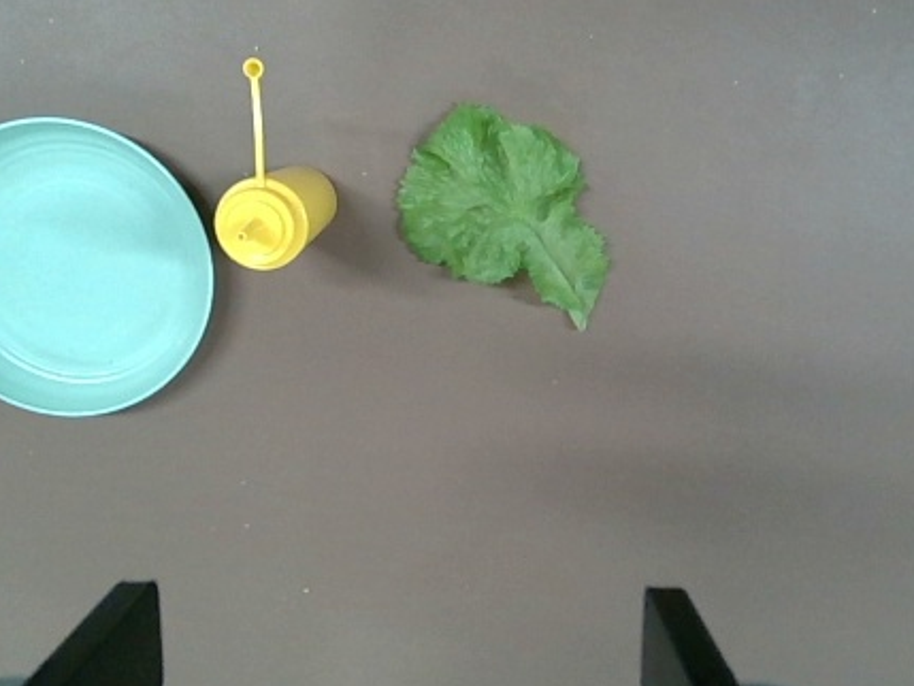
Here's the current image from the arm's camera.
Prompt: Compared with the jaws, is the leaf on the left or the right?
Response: right

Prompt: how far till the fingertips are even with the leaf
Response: ~383 millimetres

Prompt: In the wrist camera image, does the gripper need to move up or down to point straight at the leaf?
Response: up

